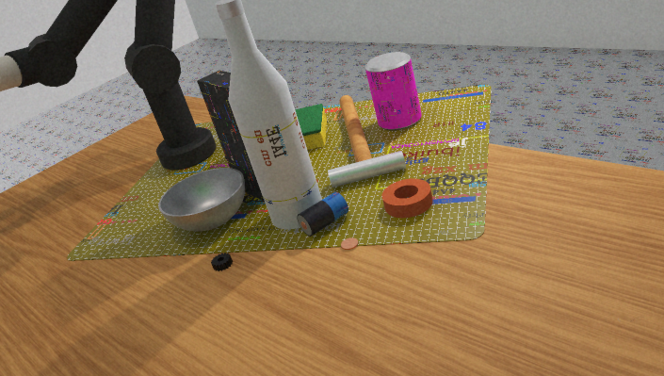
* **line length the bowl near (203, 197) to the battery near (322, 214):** 9.3 inches
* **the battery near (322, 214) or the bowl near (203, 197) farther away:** the bowl
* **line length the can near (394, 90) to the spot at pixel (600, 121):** 76.5 inches
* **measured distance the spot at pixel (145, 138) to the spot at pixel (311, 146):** 17.2 inches
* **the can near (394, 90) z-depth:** 37.1 inches
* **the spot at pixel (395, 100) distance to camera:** 37.4 inches
